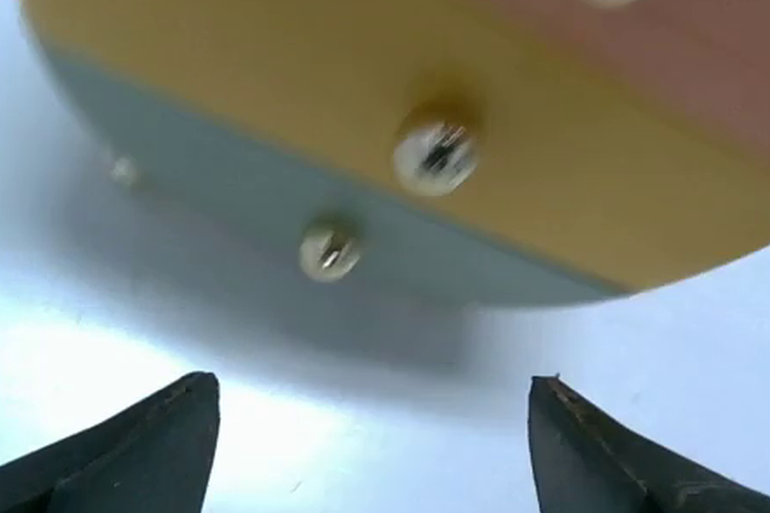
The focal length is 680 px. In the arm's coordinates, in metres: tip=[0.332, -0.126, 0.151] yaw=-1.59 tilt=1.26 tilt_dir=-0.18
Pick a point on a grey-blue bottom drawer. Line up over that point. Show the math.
Grey-blue bottom drawer: at (200, 186)
Where the gripper would land: (225, 463)
Error right in the image ≈ -0.031 m
Error up in the image ≈ 0.083 m
Image right, in the arm's axes = (cos(yaw), sin(yaw)) = (cos(-1.59), sin(-1.59)) = (-0.019, -1.000)
Image up, in the arm's axes = (-sin(yaw), cos(yaw)) = (1.000, -0.019)
Move = error right * image right + error up * image up = -0.031 * (-0.019, -1.000) + 0.083 * (1.000, -0.019) = (0.084, 0.029) m
Goal = tip + move = (0.332, -0.126) + (0.084, 0.029) = (0.416, -0.097) m
Length of the move = sqrt(0.084^2 + 0.029^2) = 0.089 m
Already lined up (within 0.02 m)? 0.089 >= 0.02, so no
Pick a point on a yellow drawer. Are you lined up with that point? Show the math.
Yellow drawer: at (287, 82)
Where the gripper would land: (225, 463)
Error right in the image ≈ -0.023 m (measured parallel to the ground, though from here the point appears right of the landing spot)
Error up in the image ≈ 0.073 m
Image right, in the arm's axes = (cos(yaw), sin(yaw)) = (cos(-1.59), sin(-1.59)) = (-0.019, -1.000)
Image up, in the arm's axes = (-sin(yaw), cos(yaw)) = (1.000, -0.019)
Move = error right * image right + error up * image up = -0.023 * (-0.019, -1.000) + 0.073 * (1.000, -0.019) = (0.073, 0.022) m
Goal = tip + move = (0.332, -0.126) + (0.073, 0.022) = (0.405, -0.104) m
Length of the move = sqrt(0.073^2 + 0.022^2) = 0.076 m
Lined up (within 0.02 m)? 0.076 >= 0.02, so no
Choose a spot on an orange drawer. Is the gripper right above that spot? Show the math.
Orange drawer: at (755, 12)
Where the gripper would land: (225, 463)
Error right in the image ≈ 0.046 m
Error up in the image ≈ 0.061 m
Image right, in the arm's axes = (cos(yaw), sin(yaw)) = (cos(-1.59), sin(-1.59)) = (-0.019, -1.000)
Image up, in the arm's axes = (-sin(yaw), cos(yaw)) = (1.000, -0.019)
Move = error right * image right + error up * image up = 0.046 * (-0.019, -1.000) + 0.061 * (1.000, -0.019) = (0.060, -0.047) m
Goal = tip + move = (0.332, -0.126) + (0.060, -0.047) = (0.392, -0.173) m
Length of the move = sqrt(0.060^2 + (-0.047)^2) = 0.076 m
Lined up (within 0.02 m)? 0.076 >= 0.02, so no
